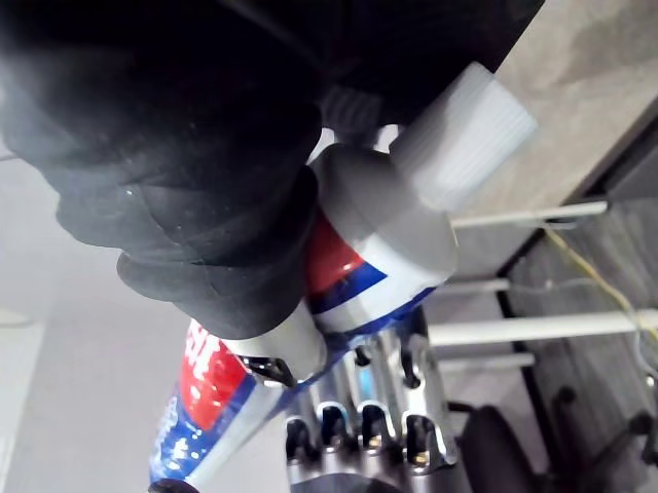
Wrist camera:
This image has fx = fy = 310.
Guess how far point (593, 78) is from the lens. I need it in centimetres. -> 21.9 centimetres
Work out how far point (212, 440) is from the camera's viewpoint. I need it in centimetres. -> 12.7 centimetres
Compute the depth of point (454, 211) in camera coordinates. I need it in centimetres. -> 8.5 centimetres
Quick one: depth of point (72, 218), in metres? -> 0.061 metres
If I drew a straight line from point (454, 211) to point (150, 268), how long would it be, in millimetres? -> 78 millimetres
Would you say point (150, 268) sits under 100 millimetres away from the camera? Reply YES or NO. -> YES
